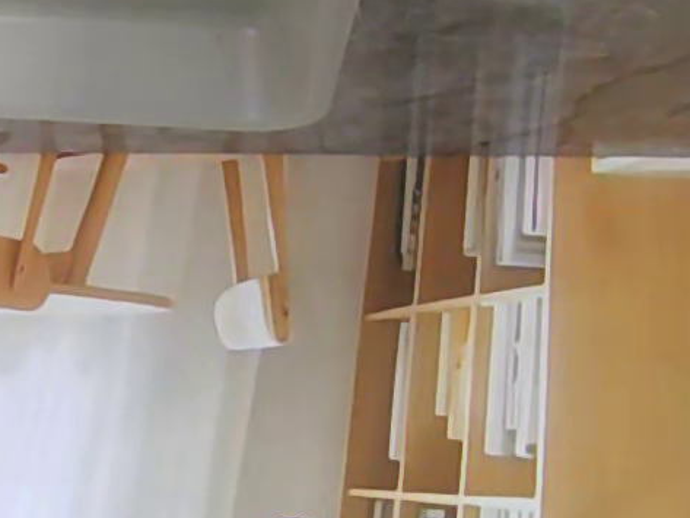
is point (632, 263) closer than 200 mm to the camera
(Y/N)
N

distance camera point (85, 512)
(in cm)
about 48.2 cm

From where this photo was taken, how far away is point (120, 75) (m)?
about 0.342 m

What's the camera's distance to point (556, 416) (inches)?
about 18.9 in

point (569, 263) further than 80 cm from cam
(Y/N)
N

